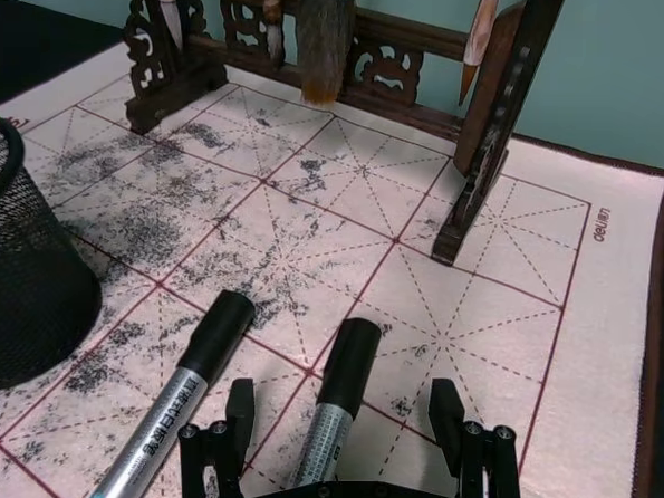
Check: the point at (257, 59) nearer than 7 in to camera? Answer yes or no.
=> No
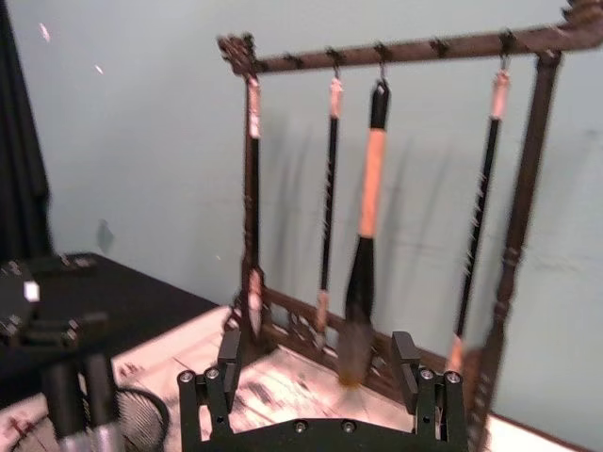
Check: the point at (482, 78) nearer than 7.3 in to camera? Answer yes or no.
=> No
